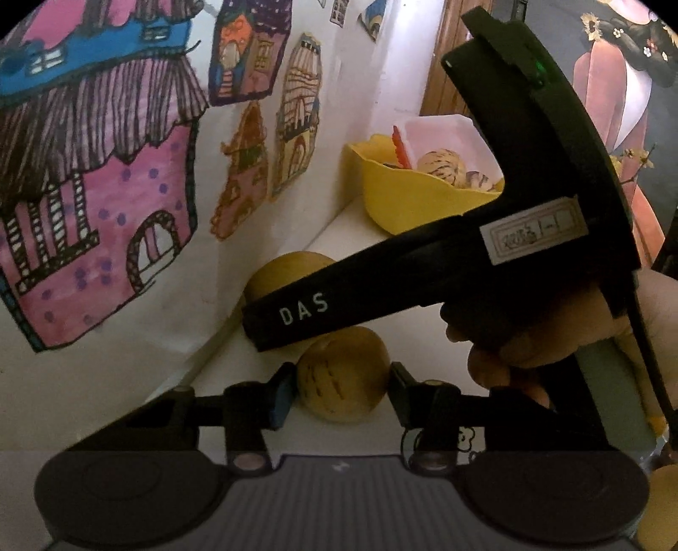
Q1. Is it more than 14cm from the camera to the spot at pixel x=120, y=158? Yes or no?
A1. No.

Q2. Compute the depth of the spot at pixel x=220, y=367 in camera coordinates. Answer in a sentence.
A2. It's about 16.7cm away.

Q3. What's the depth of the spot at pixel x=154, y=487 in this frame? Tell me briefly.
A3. About 4.4cm.

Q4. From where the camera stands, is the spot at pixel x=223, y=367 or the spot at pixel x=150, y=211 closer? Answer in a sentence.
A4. The spot at pixel x=150, y=211 is the nearer one.

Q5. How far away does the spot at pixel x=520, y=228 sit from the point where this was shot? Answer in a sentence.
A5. The depth is 7.4cm.

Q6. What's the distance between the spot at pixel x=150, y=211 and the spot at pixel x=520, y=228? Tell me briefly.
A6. About 10.8cm, straight-line.

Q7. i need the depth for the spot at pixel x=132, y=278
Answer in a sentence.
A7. The spot at pixel x=132, y=278 sits about 8.3cm away.

